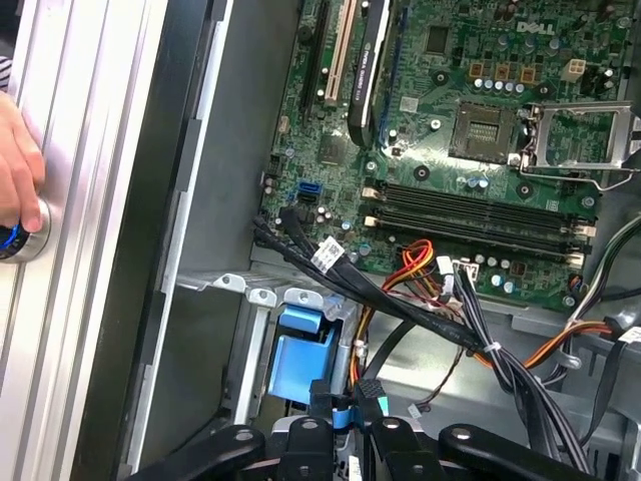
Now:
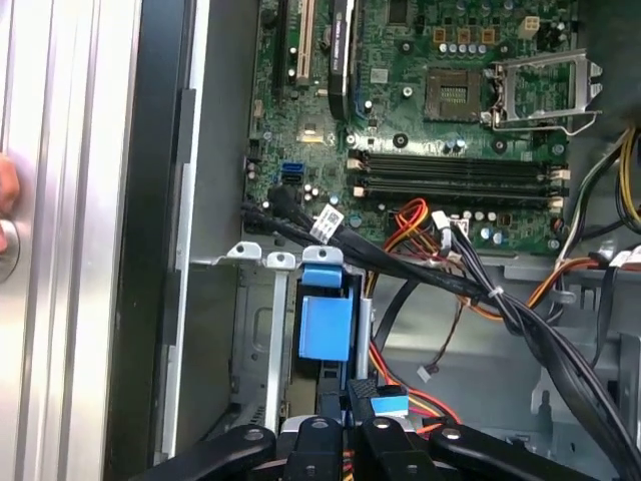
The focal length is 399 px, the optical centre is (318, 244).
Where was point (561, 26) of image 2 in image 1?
[609, 72]
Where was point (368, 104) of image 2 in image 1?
[392, 133]
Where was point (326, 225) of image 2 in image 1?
[326, 256]
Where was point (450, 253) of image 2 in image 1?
[451, 299]
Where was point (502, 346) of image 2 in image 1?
[500, 396]
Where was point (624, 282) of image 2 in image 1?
[629, 361]
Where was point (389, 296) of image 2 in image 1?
[386, 330]
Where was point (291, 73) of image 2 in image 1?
[320, 93]
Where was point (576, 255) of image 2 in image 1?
[591, 316]
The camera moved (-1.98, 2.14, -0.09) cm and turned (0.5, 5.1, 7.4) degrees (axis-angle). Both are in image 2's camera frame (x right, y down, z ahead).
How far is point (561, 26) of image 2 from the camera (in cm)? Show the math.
In image 1: (609, 72)
Lens distortion: small
With the camera's turn undone = (609, 72) rotated by (-0.5, -5.1, -7.4) degrees = (535, 54)
Disparity in y = 54 − 26 = 28 px
Pixels from centre = 54 − 244 = -190 px
Depth = (focal length × move down − pixels from centre × move ahead) / disparity = (399 × 2.14 − (-190) × (-0.09)) / 28 = (853.86 − 17.1) / 28 = 836.76 / 28 = 29.9 cm
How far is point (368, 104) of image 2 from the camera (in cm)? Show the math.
In image 1: (392, 133)
Lens distortion: small
With the camera's turn undone = (392, 133) rotated by (-0.5, -5.1, -7.4) degrees = (341, 132)
Disparity in y = 132 − 104 = 28 px
Pixels from centre = 132 − 244 = -112 px
Depth = (focal length × move down − pixels from centre × move ahead) / disparity = (399 × 2.14 − (-112) × (-0.09)) / 28 = (853.86 − 10.08) / 28 = 843.78 / 28 = 30.1 cm
